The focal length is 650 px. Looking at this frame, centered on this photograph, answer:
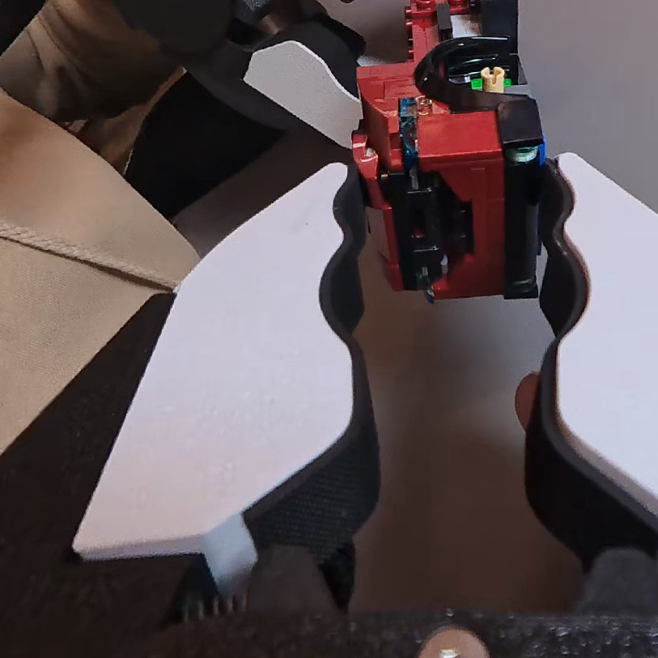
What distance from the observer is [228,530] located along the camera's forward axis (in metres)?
0.071

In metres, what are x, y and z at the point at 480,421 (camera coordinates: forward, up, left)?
(0.189, -0.025, -0.045)

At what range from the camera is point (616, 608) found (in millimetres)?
58

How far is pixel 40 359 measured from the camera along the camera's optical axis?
0.826ft

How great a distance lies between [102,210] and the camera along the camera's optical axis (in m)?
0.313

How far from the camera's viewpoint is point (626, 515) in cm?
6.6

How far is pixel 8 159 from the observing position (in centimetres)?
30.0

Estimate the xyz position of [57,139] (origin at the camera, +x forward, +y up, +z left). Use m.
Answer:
(0.328, 0.093, 0.123)

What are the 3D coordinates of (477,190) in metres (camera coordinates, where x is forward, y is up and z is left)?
(0.121, 0.027, -0.030)

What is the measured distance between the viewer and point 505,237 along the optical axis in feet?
0.424

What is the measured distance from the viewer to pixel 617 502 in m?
0.066

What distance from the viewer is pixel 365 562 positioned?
202mm
